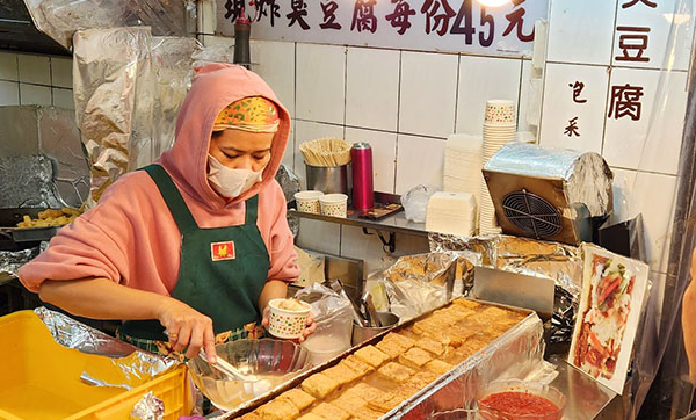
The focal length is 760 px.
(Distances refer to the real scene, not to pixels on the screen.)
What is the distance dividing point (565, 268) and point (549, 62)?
2.56 ft

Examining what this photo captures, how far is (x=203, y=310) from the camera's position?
7.23 feet

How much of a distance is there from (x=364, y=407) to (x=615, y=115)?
1.46 meters

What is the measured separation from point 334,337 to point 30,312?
0.82m

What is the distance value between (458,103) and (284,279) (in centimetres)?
113

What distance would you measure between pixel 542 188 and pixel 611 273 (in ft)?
1.06

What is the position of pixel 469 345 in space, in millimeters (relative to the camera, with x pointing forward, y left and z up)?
(2118, -342, -381)

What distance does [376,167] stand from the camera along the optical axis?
133 inches

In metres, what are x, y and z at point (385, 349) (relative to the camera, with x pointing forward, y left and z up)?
(2.02, -0.10, -0.37)

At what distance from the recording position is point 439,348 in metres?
2.07

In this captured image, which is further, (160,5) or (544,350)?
(160,5)

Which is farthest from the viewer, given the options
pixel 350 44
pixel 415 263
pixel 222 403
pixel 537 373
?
pixel 350 44

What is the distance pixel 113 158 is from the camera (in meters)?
3.21

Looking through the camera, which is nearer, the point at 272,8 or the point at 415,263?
the point at 415,263

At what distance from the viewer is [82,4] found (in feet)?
10.7

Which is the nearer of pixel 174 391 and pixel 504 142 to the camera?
pixel 174 391

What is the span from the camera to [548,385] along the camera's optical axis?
2128 mm

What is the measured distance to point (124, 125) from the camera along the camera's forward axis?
10.4 feet

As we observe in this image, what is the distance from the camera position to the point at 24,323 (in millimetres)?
2108

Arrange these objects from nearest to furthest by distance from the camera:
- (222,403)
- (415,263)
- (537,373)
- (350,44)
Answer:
1. (222,403)
2. (537,373)
3. (415,263)
4. (350,44)

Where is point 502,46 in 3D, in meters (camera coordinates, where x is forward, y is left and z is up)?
(2.94, -0.61, 0.64)

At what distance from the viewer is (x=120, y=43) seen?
3.19 m

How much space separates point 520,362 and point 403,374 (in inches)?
19.2
